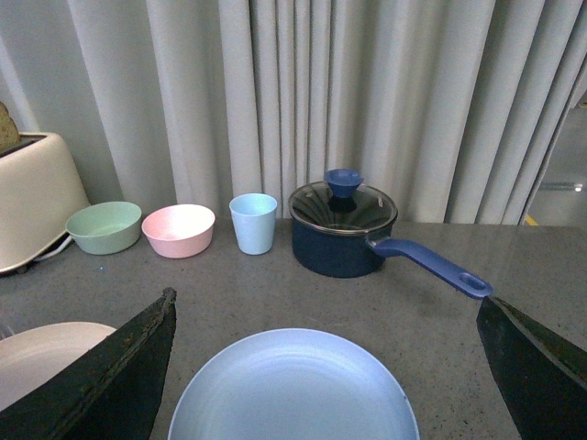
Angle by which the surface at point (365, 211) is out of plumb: 84°
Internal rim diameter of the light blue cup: 7 cm
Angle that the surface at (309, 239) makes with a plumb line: 6°
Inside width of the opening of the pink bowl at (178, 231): 11 cm
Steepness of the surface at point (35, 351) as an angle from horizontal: 26°
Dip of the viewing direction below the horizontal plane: 28°
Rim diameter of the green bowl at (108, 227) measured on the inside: 11 cm
